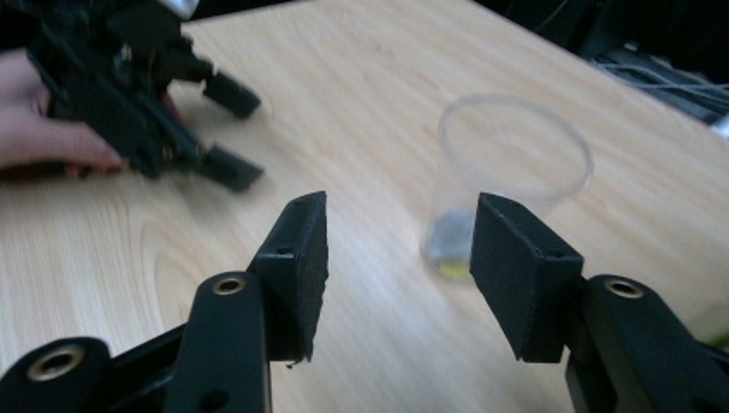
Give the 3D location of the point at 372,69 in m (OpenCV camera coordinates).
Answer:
(0.009, -0.139, 0.381)

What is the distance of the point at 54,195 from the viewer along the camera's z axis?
24.5 cm

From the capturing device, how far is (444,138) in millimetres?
161

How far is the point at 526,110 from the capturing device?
0.595ft

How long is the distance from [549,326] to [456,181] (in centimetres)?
9.4

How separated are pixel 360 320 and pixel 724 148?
1.248ft

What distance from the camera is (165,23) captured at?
0.190 metres

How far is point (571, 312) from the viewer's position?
73 mm

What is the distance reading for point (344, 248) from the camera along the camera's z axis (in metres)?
0.237

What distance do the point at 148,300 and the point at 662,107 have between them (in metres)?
0.486

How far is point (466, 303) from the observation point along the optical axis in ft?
0.719

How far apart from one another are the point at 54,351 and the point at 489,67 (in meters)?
0.429

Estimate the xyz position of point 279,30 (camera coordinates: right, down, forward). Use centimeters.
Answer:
(-9.5, -19.7, 41.7)

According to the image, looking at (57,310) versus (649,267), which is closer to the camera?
(57,310)

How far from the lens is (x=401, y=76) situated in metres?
0.378

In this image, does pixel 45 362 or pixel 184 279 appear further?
pixel 184 279
